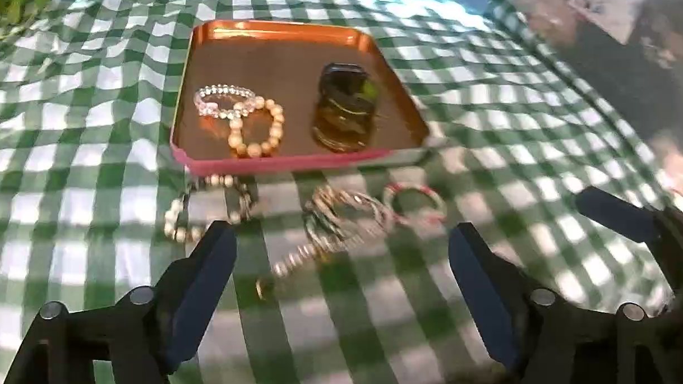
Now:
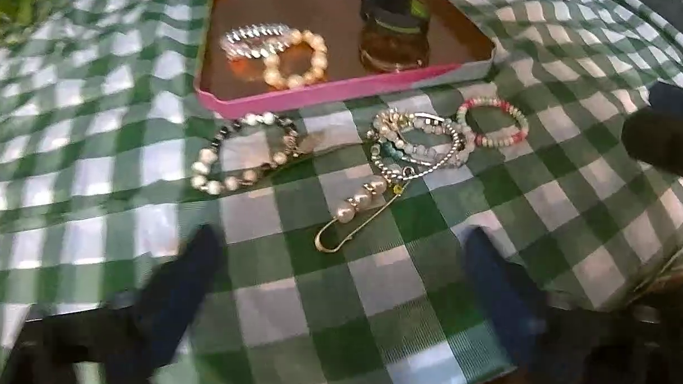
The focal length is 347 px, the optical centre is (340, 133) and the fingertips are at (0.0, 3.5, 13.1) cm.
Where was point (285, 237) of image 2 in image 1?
[234, 282]
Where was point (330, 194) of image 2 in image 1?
[271, 253]
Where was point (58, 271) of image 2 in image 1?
[44, 287]
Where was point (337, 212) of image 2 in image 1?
[275, 267]
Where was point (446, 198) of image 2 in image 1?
[363, 266]
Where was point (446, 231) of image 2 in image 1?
[358, 292]
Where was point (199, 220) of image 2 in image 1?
[167, 260]
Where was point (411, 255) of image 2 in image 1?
[328, 306]
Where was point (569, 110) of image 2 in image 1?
[486, 196]
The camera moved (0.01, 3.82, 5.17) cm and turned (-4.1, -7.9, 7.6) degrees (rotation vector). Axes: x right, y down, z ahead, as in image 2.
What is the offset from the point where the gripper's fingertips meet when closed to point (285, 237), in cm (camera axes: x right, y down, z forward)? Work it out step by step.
Same point in image 1: (234, 282)
Lens distortion: too large to triangulate
Estimated depth: about 17.8 cm
Right of the camera: about -2.9 cm
Down from the camera: about 5.6 cm
Offset = (right, down, depth) - fingertips = (-2.9, 5.6, 17.8) - (0.0, 3.5, 13.1) = (-2.9, 2.1, 4.7) cm
Between the fingers? no
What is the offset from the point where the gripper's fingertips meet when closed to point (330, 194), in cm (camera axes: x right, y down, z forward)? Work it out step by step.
Same point in image 1: (271, 253)
Lens distortion: too large to triangulate
Estimated depth: about 19.6 cm
Right of the camera = (x - centre x) * depth / focal length = (330 - 340) * 19.6 / 347 = -0.6 cm
Down from the camera = (y - centre y) * depth / focal length = (194 - 133) * 19.6 / 347 = 3.4 cm
Offset = (right, down, depth) - fingertips = (-0.6, 3.4, 19.6) - (0.0, 3.5, 13.1) = (-0.6, -0.1, 6.5) cm
Between the fingers? no
